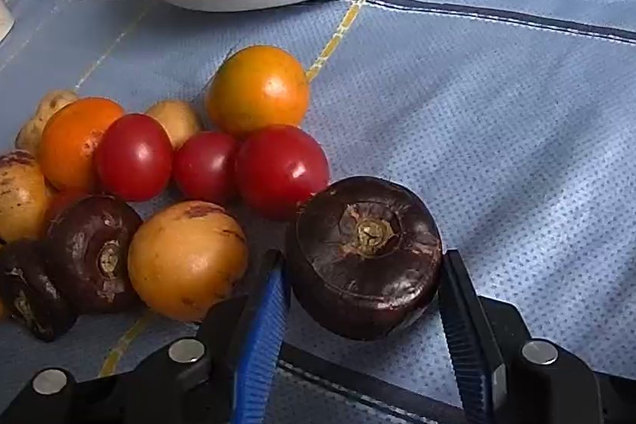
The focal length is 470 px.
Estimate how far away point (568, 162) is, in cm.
14.7
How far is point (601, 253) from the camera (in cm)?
12.6
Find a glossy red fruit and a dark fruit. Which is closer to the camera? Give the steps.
Glossy red fruit: pixel (134, 149), depth ≈ 14.6 cm
Dark fruit: pixel (364, 249), depth ≈ 11.0 cm
Depths: 11.0 < 14.6
Closer: dark fruit
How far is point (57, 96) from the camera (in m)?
0.20
